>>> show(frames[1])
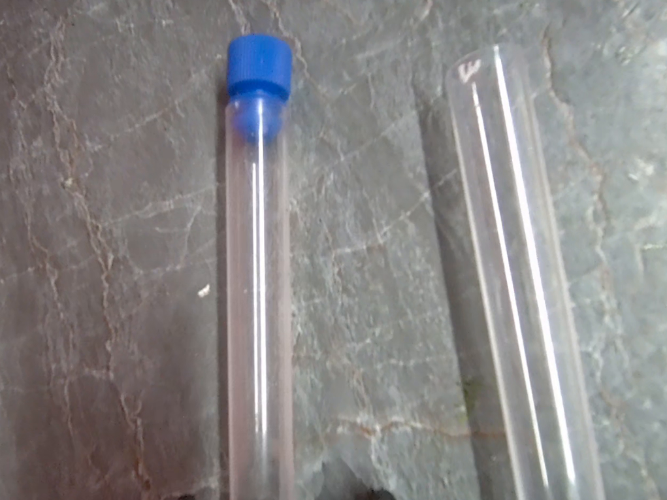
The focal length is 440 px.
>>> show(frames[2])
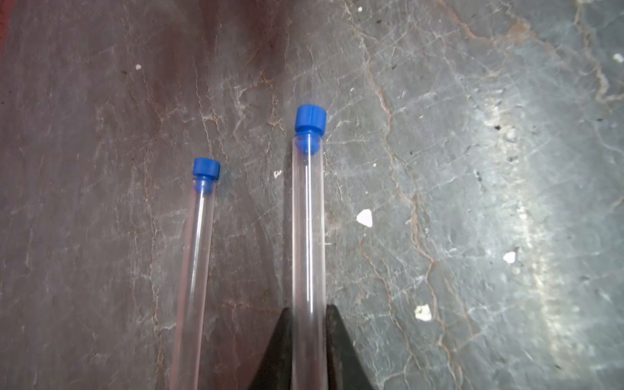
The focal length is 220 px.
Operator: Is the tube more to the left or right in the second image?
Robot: Left
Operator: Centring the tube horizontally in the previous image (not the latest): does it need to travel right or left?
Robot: Left
